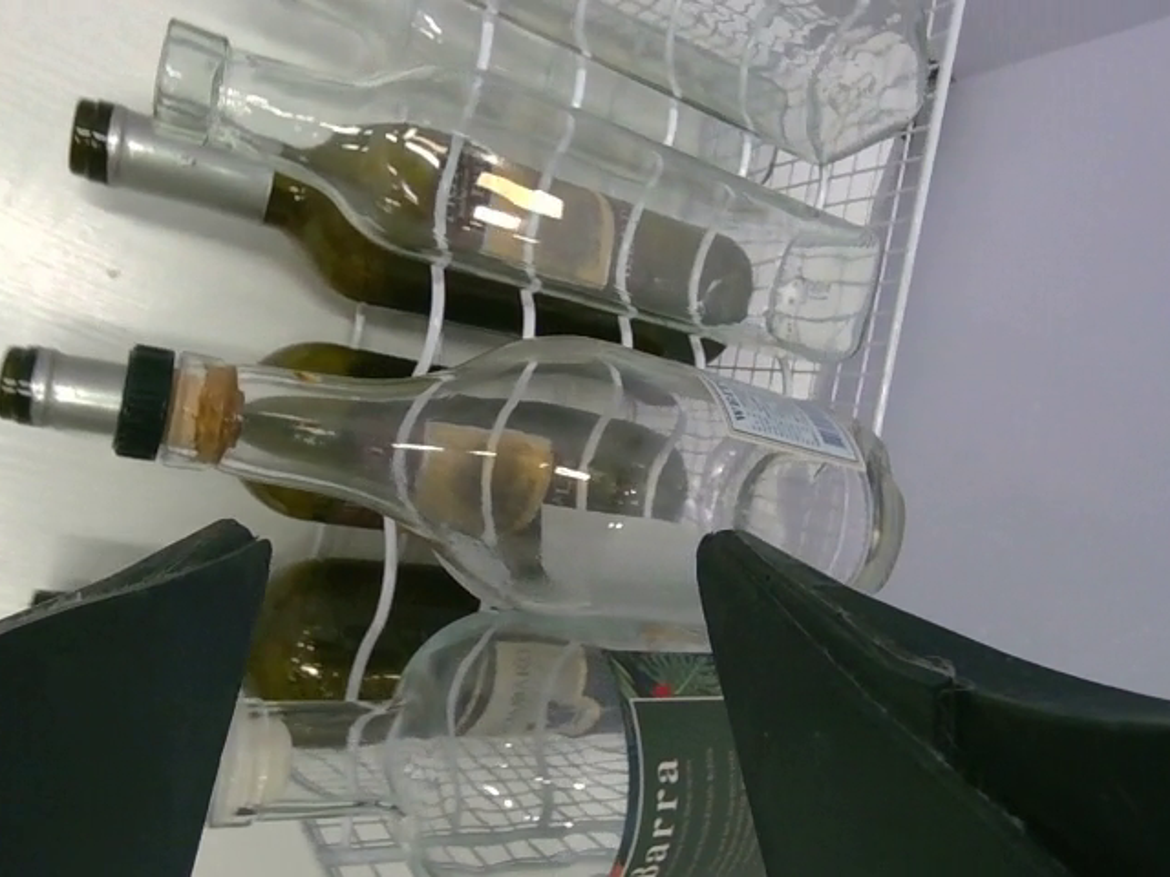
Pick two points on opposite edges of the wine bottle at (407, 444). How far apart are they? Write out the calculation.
Real span ≈ 31.9 cm
Edge pixels: (4, 361), (897, 546)
Span in the image = √((897 − 4)² + (546 − 361)²) = 912 px
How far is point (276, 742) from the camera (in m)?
0.217
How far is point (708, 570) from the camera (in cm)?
14.2
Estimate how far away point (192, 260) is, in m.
0.339
